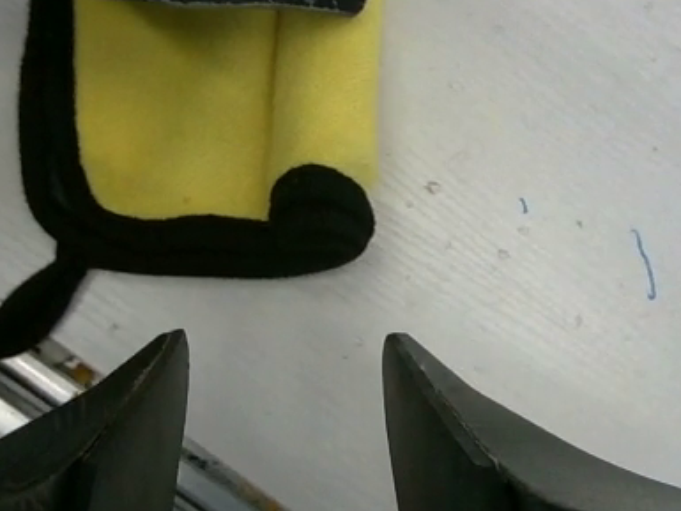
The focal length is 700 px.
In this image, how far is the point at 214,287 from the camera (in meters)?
0.228

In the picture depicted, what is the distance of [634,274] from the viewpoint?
0.778 ft

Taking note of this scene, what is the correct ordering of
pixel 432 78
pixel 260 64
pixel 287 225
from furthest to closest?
1. pixel 432 78
2. pixel 260 64
3. pixel 287 225

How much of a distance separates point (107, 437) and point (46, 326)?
15.2cm

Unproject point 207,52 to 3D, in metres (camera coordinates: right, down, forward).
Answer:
(-0.042, -0.064, 0.217)

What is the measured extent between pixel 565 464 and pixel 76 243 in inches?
7.04

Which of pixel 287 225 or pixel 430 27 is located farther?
pixel 430 27

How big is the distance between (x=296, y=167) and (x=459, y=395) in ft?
0.349

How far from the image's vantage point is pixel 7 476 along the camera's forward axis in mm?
71

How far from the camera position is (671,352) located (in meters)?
0.236

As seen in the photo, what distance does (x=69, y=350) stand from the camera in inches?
8.78

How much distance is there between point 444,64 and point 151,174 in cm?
10.5

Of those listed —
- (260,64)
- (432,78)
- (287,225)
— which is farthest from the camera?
(432,78)

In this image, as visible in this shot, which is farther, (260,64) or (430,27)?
(430,27)

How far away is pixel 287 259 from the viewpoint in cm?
21.7

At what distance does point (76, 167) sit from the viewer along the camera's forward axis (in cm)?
21.2

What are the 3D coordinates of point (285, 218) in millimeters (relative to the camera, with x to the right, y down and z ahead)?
(-16, -10, 197)

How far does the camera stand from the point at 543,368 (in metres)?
0.233

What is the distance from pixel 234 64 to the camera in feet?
0.714

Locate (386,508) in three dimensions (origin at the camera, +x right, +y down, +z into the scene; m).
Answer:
(0.015, 0.082, 0.226)

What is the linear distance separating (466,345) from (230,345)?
0.077 meters

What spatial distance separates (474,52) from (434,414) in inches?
6.78
